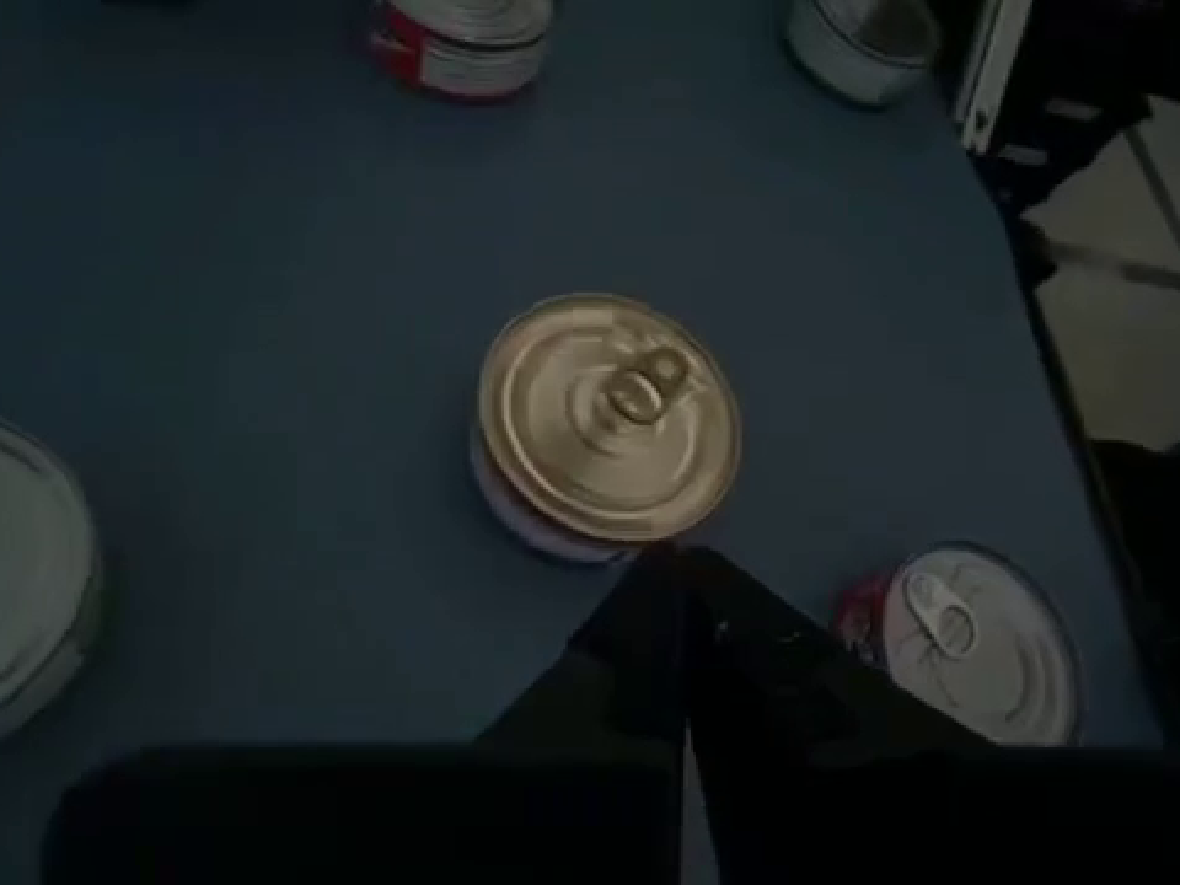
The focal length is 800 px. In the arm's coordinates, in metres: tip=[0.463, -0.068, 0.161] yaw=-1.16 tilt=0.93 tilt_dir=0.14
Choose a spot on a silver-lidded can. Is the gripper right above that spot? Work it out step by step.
Silver-lidded can: at (608, 441)
Spot straight below the gripper: (481, 766)
Gap right in the picture: about 0.023 m
Gap up in the picture: about 0.087 m
Picture right, in the arm's axes = (cos(yaw), sin(yaw)) = (cos(-1.16), sin(-1.16)) = (0.399, -0.917)
Picture up, in the arm's axes = (-sin(yaw), cos(yaw)) = (0.917, 0.399)
Move = gap right * picture right + gap up * picture up = 0.023 * (0.399, -0.917) + 0.087 * (0.917, 0.399) = (0.089, 0.014) m
Target = tip + move = (0.463, -0.068) + (0.089, 0.014) = (0.552, -0.054) m
Distance to move = sqrt(0.089^2 + 0.014^2) = 0.090 m
Lined up (within 0.02 m)? 0.090 >= 0.02, so no
